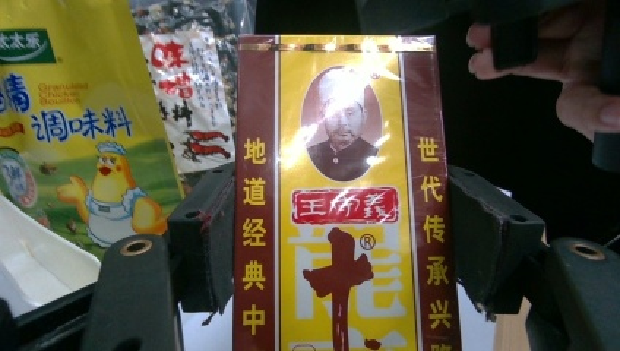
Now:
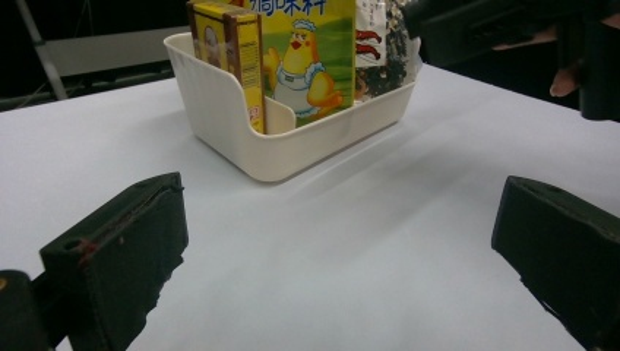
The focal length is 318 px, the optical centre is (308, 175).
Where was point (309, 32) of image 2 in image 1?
[118, 156]
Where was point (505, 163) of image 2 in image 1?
hidden
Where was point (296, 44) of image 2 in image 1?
[105, 170]
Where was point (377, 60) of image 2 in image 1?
[228, 159]
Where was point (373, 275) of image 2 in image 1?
out of view
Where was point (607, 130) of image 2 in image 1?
hidden
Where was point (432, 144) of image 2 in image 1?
hidden
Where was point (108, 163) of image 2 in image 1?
out of view
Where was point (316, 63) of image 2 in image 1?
[134, 189]
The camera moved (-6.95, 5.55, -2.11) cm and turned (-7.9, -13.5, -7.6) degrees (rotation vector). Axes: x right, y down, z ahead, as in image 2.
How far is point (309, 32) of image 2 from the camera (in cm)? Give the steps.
Same point in image 1: (118, 156)
Lens distortion: small
With the camera's turn undone = (118, 156) rotated by (7.9, 13.5, 7.6) degrees = (212, 97)
Parallax in x = 212 - 309 = -97 px
Pixels from centre = 212 - 308 = -96 px
Depth = (focal length × move right - pixels from centre × move ahead) / parallax = (318 × (-6.95) - (-96) × (-2.11)) / (-97) = (-2210.1 - 202.56) / (-97) = -2412.66 / (-97) = 24.9 cm
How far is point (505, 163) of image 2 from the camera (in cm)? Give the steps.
Same point in image 1: hidden, so can't triangulate
Estimated depth ≈ 31.5 cm
